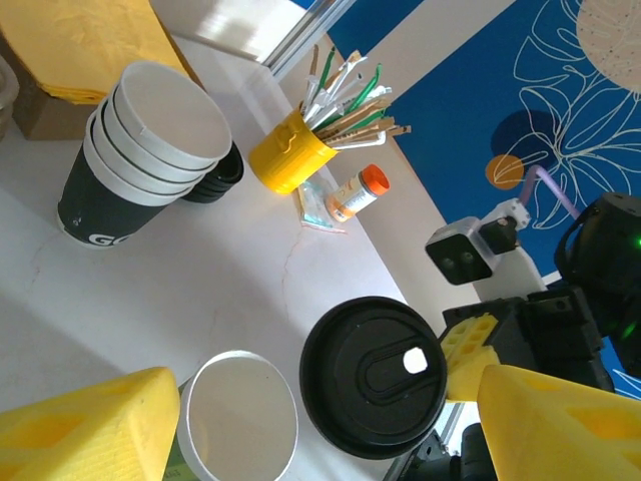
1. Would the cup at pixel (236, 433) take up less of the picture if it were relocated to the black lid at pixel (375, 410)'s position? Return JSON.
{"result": "no"}
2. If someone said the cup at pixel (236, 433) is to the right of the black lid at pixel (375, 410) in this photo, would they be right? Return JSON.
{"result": "no"}
